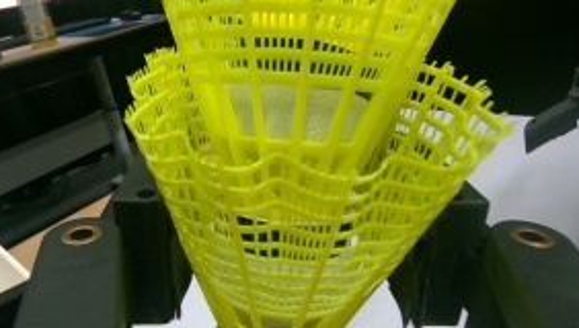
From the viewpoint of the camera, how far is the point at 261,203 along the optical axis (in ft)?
0.22

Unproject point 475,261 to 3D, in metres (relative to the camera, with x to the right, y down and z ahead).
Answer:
(0.035, 0.018, 0.086)

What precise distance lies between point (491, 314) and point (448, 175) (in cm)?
3.0

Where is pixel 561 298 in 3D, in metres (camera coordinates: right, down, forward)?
(0.038, 0.019, 0.066)

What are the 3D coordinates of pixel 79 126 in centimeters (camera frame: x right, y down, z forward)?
(-86.8, -15.7, 177.2)

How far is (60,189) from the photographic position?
209.4cm

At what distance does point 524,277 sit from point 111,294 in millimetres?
62

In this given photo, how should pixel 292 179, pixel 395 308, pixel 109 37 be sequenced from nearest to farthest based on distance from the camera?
1. pixel 292 179
2. pixel 395 308
3. pixel 109 37

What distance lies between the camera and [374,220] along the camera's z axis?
0.07 meters

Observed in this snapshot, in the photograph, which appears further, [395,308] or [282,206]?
[395,308]

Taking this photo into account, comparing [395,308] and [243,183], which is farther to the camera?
[395,308]

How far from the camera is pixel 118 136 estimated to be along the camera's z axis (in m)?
1.85

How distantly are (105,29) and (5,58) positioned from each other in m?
0.35

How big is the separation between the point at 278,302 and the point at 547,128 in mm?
328

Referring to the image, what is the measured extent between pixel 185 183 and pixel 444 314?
0.198ft

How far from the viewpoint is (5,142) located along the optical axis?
5.534 ft

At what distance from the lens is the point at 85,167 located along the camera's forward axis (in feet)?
7.61

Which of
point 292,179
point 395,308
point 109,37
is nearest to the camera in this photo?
point 292,179

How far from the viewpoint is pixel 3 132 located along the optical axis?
165.9 centimetres

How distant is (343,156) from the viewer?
0.224ft

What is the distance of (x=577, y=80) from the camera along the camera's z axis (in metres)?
0.35
